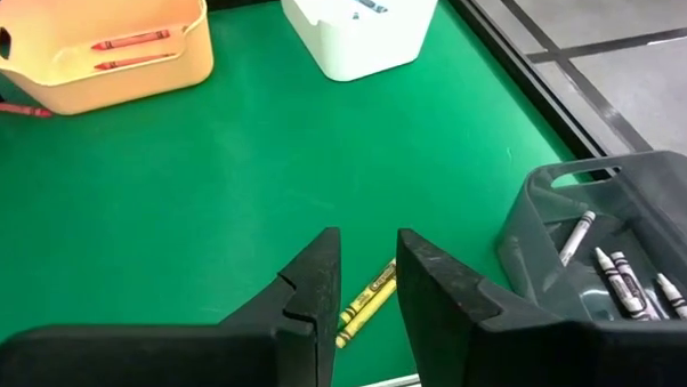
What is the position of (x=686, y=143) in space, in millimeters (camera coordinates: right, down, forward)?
(1359, -198, 1465)

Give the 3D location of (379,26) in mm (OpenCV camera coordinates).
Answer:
(37, -171, 375)

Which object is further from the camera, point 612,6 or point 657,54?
point 612,6

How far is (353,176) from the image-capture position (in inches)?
13.92

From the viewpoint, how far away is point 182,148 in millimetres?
368

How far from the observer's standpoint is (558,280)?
9.07 inches

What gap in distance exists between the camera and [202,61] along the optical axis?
15.45 inches

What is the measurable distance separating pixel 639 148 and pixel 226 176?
66.06 inches

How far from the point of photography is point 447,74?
0.435 meters

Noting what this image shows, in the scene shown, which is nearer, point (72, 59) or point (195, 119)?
point (195, 119)

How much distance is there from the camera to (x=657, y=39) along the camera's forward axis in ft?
5.945

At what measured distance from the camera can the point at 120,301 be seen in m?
0.286

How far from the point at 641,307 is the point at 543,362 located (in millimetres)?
312

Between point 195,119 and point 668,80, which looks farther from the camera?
point 668,80

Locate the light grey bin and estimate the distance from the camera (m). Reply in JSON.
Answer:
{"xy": [616, 211], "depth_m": 0.317}

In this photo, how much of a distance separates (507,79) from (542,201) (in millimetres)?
200

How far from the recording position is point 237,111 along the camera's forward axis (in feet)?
1.302

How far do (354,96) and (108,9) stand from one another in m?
0.305

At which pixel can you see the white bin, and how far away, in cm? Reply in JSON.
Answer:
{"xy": [360, 24], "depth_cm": 36.4}

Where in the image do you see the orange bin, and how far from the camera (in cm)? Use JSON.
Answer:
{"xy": [103, 40], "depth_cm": 43.8}
